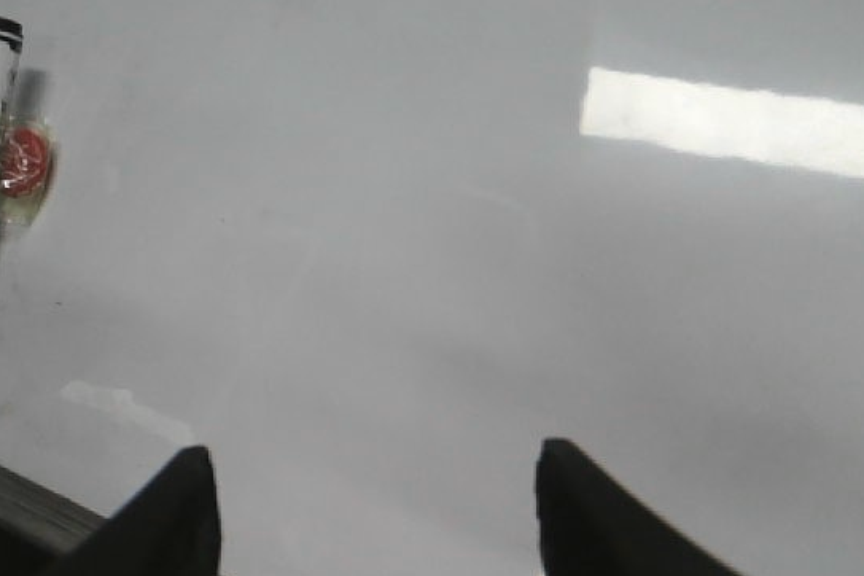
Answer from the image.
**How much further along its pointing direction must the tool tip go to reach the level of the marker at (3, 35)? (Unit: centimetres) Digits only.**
24.0

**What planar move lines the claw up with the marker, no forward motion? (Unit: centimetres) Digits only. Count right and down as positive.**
-15.2, -5.4

